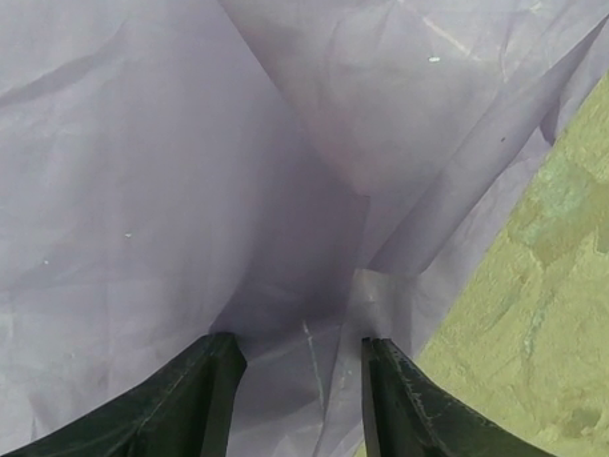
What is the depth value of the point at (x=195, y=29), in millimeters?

121 mm

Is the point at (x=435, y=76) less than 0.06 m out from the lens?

no

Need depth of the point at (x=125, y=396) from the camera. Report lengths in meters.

0.101 m

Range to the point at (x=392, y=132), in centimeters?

13.2 cm

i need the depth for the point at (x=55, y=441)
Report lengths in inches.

3.2 in

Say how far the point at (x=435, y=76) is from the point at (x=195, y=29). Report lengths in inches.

2.1 in

